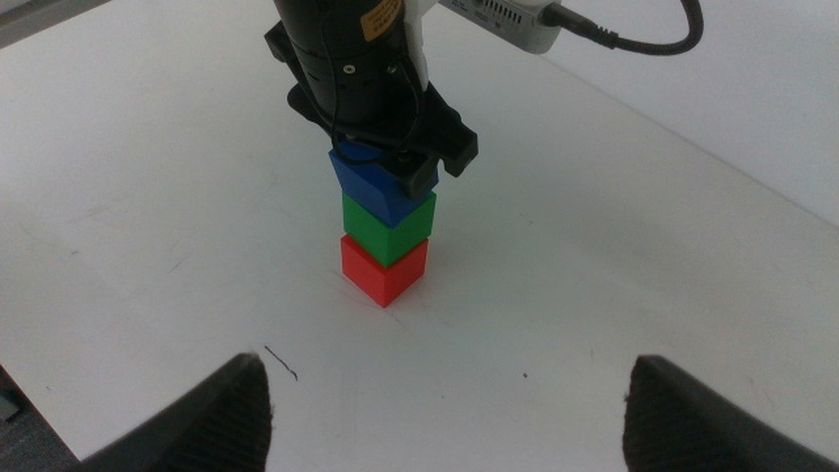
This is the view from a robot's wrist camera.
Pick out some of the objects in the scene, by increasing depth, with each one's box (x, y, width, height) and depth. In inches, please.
1. green cube: [342, 193, 95, 74], 16.9 in
2. red cube: [341, 235, 88, 73], 18.4 in

